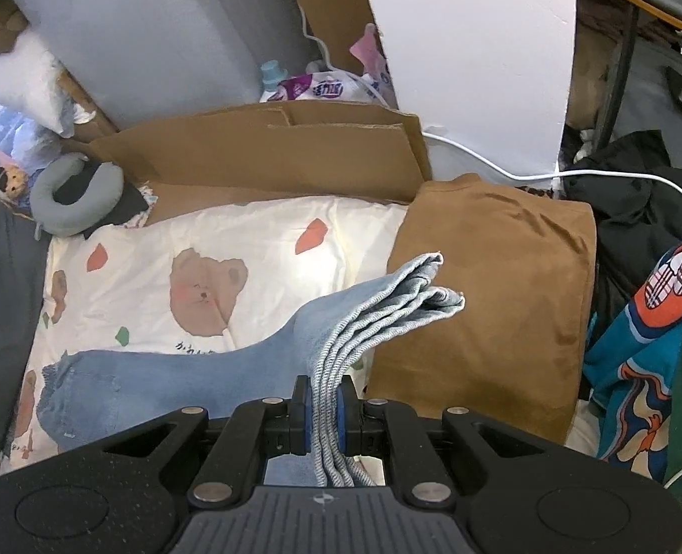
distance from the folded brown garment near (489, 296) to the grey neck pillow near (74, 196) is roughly 0.999 m
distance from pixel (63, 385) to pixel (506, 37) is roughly 1.016 m
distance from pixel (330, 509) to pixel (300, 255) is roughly 0.620 m
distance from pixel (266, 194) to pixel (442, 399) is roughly 0.558 m
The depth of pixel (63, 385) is 0.649 m.
